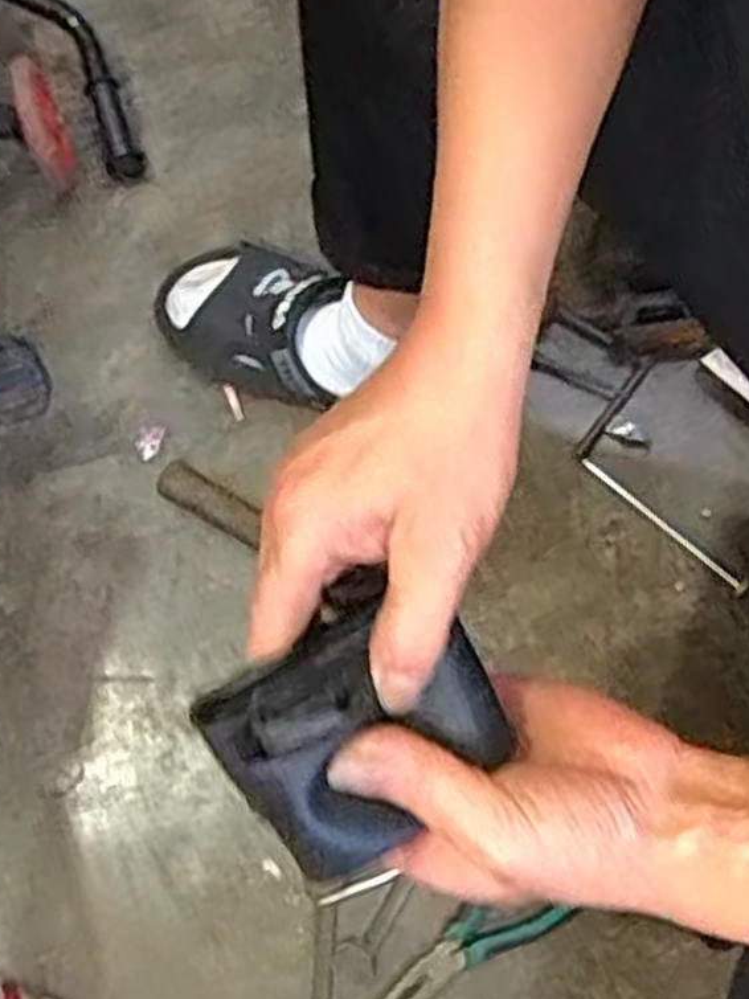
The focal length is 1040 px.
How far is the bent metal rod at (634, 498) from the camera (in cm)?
81.1
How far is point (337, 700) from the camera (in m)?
0.343
